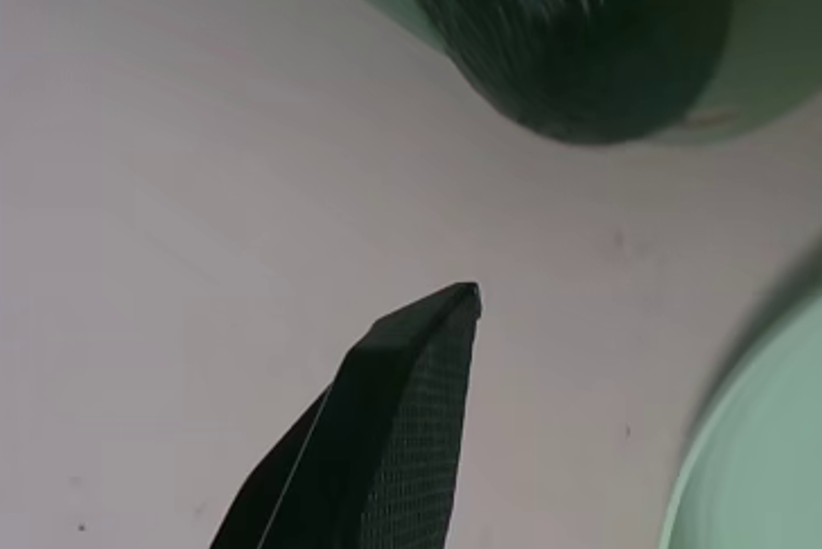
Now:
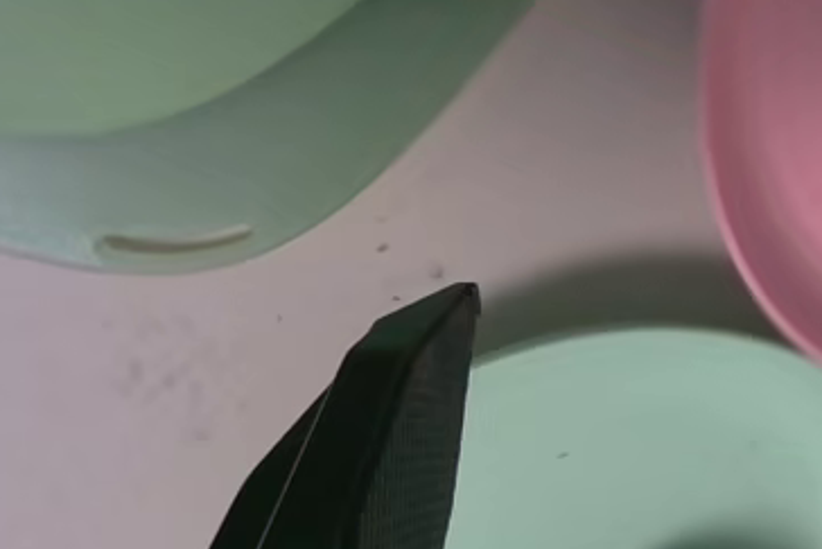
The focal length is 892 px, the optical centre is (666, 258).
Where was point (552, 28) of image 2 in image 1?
out of view
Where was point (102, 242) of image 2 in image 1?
hidden
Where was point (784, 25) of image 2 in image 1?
out of view
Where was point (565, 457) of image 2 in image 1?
out of view
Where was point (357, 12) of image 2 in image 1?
out of view
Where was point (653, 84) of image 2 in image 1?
out of view
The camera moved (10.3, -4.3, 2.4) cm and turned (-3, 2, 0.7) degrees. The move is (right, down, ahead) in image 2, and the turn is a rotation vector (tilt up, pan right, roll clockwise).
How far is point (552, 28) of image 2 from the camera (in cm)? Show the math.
In image 1: out of view, so can't triangulate
Depth ≈ 20.0 cm
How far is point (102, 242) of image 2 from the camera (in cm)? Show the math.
In image 1: hidden, so can't triangulate
Depth ≈ 19.5 cm
